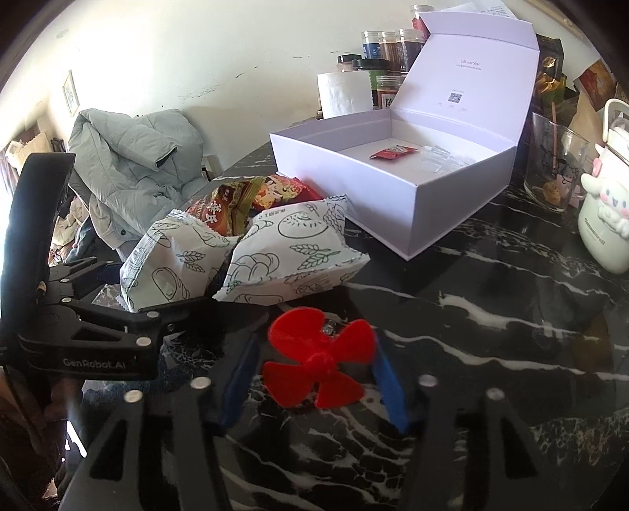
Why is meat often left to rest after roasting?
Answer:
Resting lets the juices settle back through the meat so fewer run out when it is cut.
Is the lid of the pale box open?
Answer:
Yes, it is open.
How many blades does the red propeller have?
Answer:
Four blades.
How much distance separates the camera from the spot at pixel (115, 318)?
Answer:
0.086 m
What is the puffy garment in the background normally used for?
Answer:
It is worn to keep a person warm in cold weather.
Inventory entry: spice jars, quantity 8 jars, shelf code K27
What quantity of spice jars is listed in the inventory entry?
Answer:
The entry lists 8 jars.
